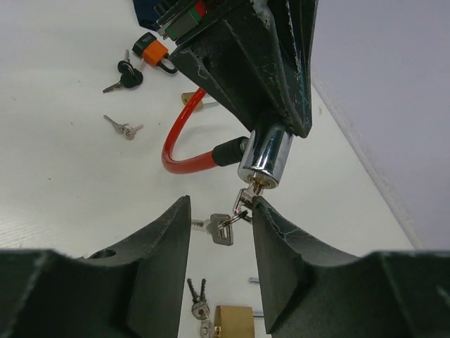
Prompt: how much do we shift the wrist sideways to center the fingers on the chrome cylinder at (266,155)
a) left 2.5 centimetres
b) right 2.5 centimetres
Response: b)

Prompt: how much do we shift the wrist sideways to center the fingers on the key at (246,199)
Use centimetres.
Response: right 1.3 centimetres

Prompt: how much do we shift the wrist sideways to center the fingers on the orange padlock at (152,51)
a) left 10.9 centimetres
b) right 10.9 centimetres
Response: a)

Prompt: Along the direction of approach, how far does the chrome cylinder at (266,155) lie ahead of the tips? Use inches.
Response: 0.7 inches

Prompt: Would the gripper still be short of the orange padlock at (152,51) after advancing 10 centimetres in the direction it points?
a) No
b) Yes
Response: b)

